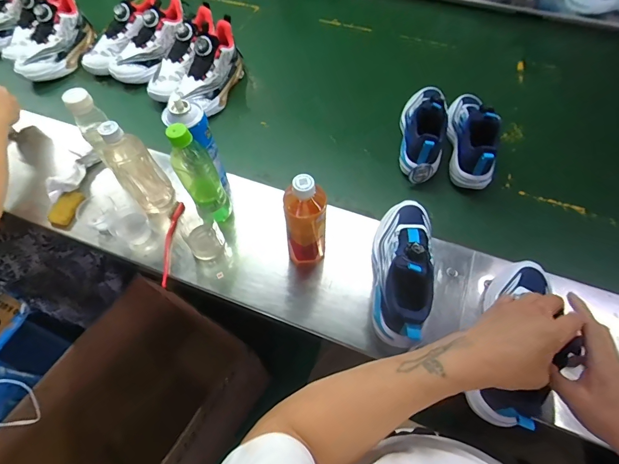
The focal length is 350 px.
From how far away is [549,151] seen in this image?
0.908 metres

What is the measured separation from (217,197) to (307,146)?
0.265 metres

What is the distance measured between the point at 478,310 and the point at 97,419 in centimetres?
115.3

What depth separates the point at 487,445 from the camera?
552mm

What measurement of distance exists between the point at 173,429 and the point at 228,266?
947 mm

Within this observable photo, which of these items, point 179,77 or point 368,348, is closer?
point 368,348

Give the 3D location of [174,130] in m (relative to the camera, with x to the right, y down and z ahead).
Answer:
(-0.185, -0.140, 0.484)

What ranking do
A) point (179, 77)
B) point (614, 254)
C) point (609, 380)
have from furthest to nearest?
1. point (179, 77)
2. point (614, 254)
3. point (609, 380)

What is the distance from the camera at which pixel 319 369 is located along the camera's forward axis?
29.12 inches

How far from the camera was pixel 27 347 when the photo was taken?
1.008 meters

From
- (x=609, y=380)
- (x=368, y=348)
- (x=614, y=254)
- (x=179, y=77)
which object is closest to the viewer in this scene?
(x=609, y=380)

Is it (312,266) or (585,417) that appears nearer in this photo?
(585,417)

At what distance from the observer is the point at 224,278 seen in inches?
23.70

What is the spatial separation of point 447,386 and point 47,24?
114.1 centimetres

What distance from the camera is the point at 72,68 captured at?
90.5 cm

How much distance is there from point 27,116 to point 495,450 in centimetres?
112.6

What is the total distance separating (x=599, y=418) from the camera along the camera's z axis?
0.383 metres

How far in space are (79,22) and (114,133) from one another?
0.629 meters

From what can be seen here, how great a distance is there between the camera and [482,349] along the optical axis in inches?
14.59

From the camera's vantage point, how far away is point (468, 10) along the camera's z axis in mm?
959

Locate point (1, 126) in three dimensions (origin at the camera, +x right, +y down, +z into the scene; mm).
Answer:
(-587, -202, 673)

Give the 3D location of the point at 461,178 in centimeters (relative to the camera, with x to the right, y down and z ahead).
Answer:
(29.5, -10.4, 68.5)

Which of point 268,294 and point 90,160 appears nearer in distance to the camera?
point 268,294
